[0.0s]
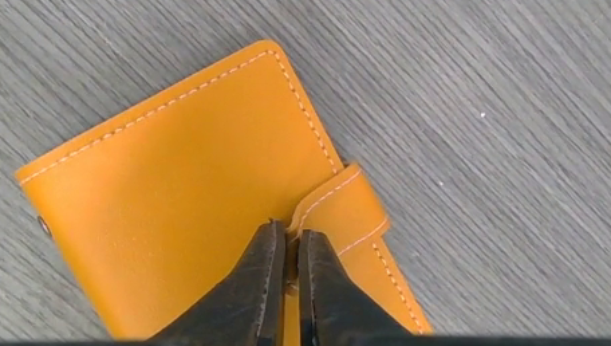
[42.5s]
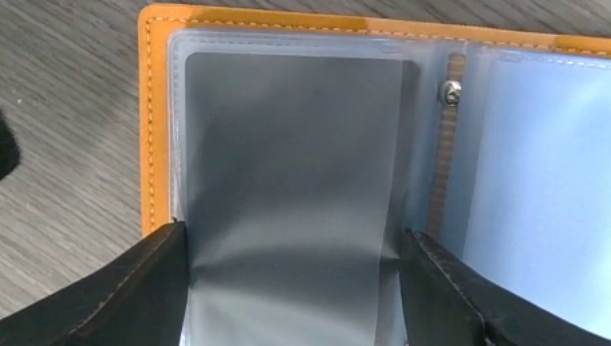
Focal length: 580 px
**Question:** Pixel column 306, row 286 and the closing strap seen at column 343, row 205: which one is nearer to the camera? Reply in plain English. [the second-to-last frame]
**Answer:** That's pixel column 306, row 286.

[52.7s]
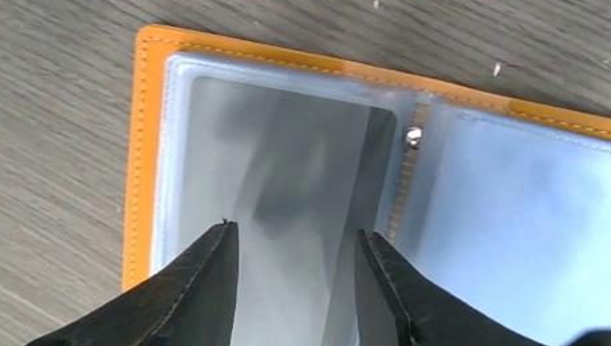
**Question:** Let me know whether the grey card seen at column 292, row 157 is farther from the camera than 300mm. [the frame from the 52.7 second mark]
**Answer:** no

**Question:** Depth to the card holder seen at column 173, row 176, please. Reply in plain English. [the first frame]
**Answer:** Estimated at 149mm.

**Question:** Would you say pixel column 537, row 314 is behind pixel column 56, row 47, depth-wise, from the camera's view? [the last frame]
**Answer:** no

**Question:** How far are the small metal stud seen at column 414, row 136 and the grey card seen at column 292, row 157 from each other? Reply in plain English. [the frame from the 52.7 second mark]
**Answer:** They're about 32mm apart.

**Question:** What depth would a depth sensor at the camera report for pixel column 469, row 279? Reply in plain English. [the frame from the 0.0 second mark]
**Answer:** Close to 187mm.

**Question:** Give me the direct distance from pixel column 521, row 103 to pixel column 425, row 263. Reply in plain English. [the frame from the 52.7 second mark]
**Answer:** Roughly 48mm.

